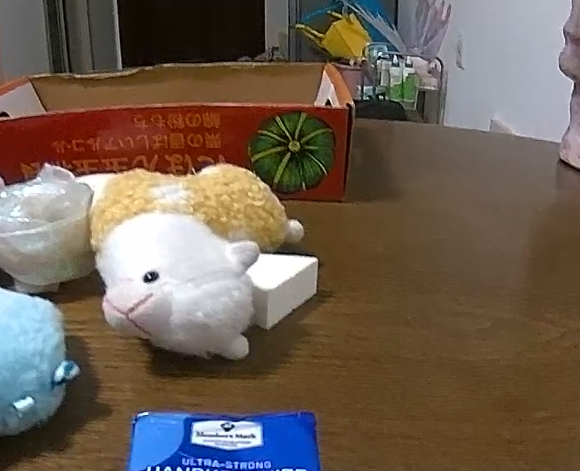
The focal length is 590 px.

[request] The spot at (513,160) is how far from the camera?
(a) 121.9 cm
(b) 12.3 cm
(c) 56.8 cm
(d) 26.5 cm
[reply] (c) 56.8 cm
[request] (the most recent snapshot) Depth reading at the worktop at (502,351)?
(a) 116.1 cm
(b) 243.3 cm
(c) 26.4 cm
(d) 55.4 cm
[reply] (c) 26.4 cm
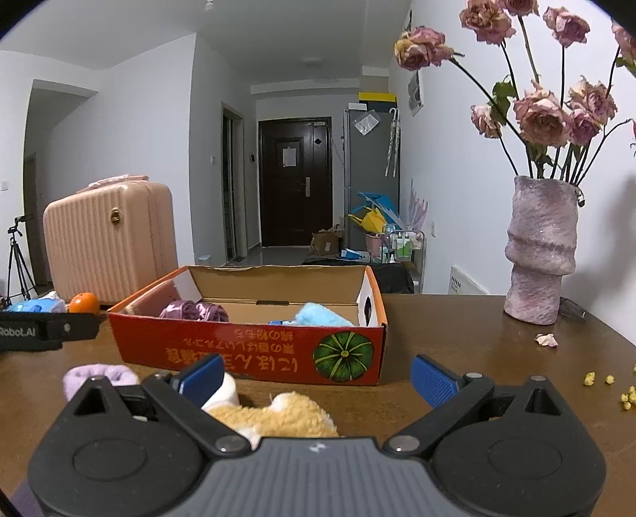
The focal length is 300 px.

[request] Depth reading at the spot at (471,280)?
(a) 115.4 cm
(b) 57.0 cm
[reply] (a) 115.4 cm
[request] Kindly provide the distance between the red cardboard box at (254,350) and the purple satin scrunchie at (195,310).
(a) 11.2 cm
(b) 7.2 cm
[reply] (a) 11.2 cm
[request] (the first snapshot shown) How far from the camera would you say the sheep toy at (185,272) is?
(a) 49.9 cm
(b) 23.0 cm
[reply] (b) 23.0 cm
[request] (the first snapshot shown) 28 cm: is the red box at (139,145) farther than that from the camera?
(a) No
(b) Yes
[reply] (b) Yes
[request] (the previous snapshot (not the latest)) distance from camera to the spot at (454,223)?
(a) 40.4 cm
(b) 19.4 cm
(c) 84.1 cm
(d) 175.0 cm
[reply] (a) 40.4 cm
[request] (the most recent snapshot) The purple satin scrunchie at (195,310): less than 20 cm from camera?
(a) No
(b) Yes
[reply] (a) No
